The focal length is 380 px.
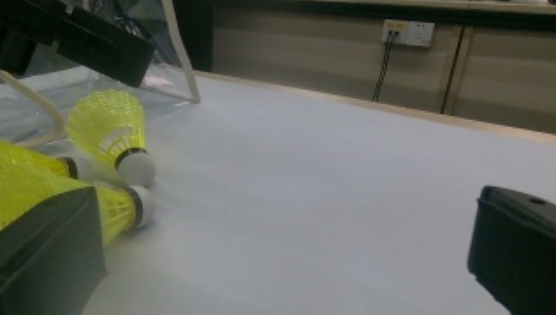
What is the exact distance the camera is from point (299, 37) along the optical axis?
1.648 m

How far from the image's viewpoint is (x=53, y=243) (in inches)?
2.40

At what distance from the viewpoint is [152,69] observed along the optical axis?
0.440 meters

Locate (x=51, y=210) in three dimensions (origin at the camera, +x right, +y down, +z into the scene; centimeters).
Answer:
(-4.2, 1.0, 6.8)

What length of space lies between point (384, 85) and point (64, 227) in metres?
1.588

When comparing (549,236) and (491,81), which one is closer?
(549,236)

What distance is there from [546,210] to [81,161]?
1.062 feet

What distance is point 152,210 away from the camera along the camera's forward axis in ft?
0.769

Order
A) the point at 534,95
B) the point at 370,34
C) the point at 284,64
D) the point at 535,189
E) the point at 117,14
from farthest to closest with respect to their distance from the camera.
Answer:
the point at 284,64
the point at 370,34
the point at 534,95
the point at 117,14
the point at 535,189

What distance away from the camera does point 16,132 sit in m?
0.355

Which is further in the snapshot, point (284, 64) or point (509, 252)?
point (284, 64)

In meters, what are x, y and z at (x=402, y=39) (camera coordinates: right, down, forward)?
(0.456, -0.435, 1.466)

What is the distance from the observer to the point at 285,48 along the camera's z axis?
1.694 m

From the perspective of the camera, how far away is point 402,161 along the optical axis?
344mm

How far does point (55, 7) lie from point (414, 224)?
23.5cm

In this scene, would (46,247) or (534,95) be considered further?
(534,95)

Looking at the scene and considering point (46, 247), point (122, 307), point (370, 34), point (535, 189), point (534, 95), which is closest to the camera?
point (46, 247)

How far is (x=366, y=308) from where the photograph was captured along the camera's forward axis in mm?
188

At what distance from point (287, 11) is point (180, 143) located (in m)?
1.418

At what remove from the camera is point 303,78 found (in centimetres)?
169.6

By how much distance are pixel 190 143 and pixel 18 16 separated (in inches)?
8.54

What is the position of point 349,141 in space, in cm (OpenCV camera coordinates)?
(6.8, -1.5, 37.7)

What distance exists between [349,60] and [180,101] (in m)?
1.219
